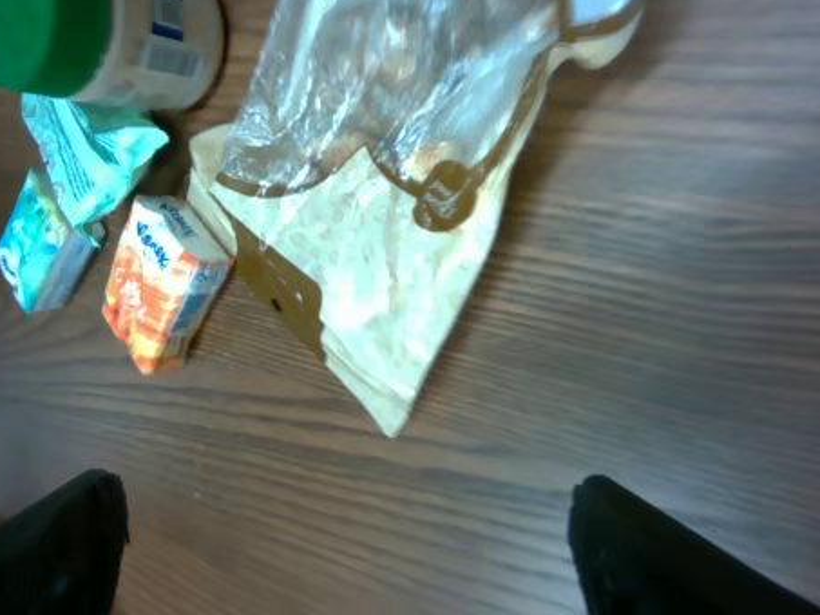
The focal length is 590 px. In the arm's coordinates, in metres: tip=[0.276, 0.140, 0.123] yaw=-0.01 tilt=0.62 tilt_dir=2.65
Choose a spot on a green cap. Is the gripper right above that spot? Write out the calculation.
Green cap: at (37, 6)
Going straight down, the gripper lands at: (552, 339)
Error right in the picture ≈ -0.162 m
Error up in the picture ≈ 0.113 m
Picture right, in the arm's axes = (cos(yaw), sin(yaw)) = (cos(-0.01), sin(-0.01)) = (1.000, -0.010)
Picture up, in the arm's axes = (-sin(yaw), cos(yaw)) = (0.010, 1.000)
Move = error right × picture right + error up × picture up = -0.162 × (1.000, -0.010) + 0.113 × (0.010, 1.000) = (-0.161, 0.115) m
Target = tip + move = (0.276, 0.140) + (-0.161, 0.115) = (0.115, 0.255) m
Length of the move = √((-0.161)² + 0.115²) = 0.198 m
Lined up (within 0.02 m)? 0.198 ≥ 0.02, so no
